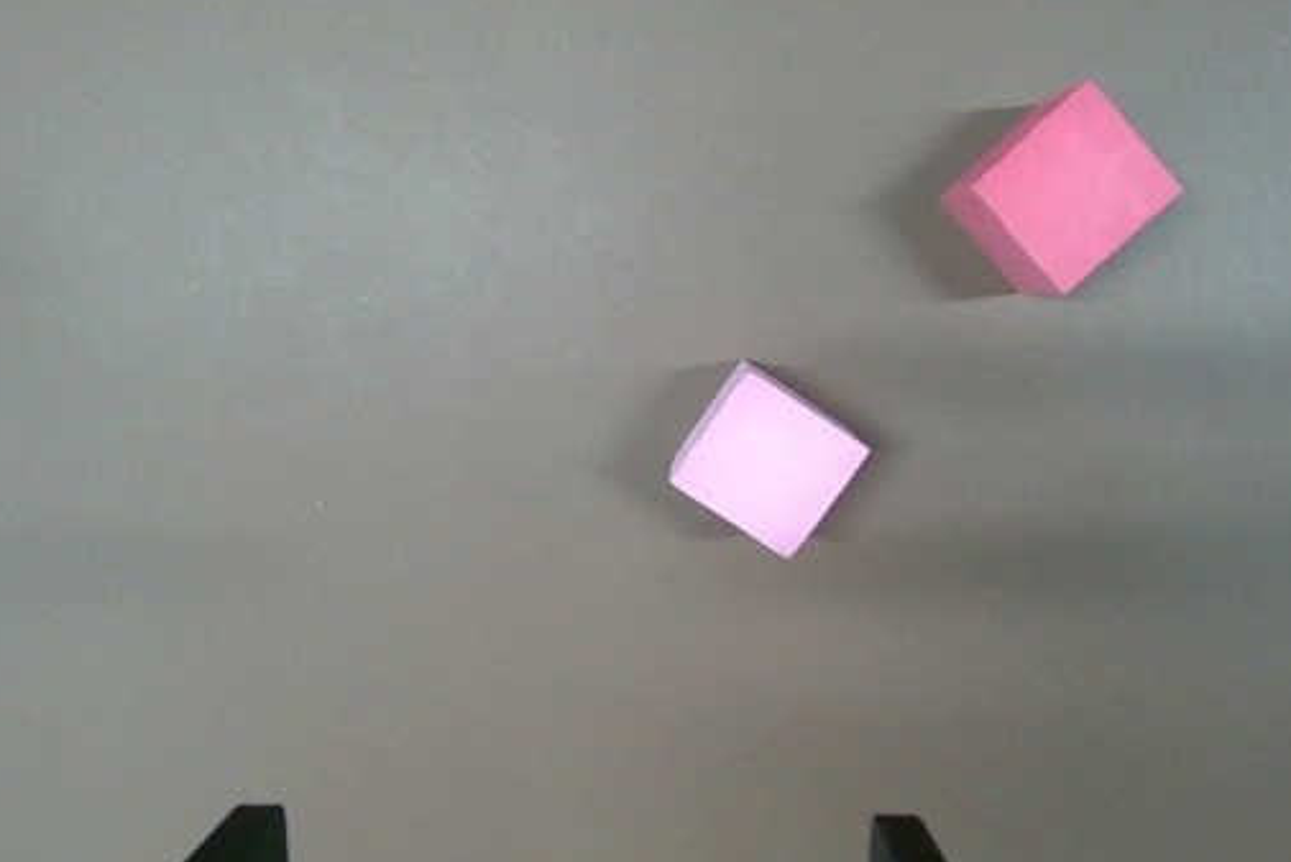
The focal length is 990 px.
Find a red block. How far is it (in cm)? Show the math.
Location: (1064, 188)
Edge pixels: (1008, 134), (1112, 253)
Size in the image = √((1112 − 1008)² + (253 − 134)²) = 158 px
Actual size ≈ 6.5 cm
Distance = focal length × actual size / size in the image = 990 × 6.5 / 158 = 40.7 cm
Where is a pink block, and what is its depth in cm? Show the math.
Location: (770, 461)
Edge pixels: (700, 416), (831, 506)
Size in the image = √((831 − 700)² + (506 − 416)²) = 159 px
Actual size ≈ 6.9 cm
Distance = focal length × actual size / size in the image = 990 × 6.9 / 159 = 43.0 cm
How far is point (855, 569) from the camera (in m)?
0.497
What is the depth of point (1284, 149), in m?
0.443
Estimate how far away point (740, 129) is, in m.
0.459
